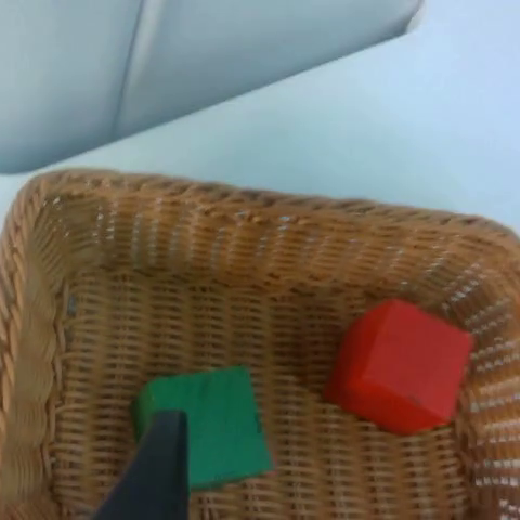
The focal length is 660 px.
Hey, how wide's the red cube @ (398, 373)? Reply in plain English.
Roughly 2.5 inches.

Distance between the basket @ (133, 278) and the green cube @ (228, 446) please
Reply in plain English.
My estimate is 4.6 inches.

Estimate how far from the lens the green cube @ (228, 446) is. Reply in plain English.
The camera is 11.6 inches from the green cube @ (228, 446).

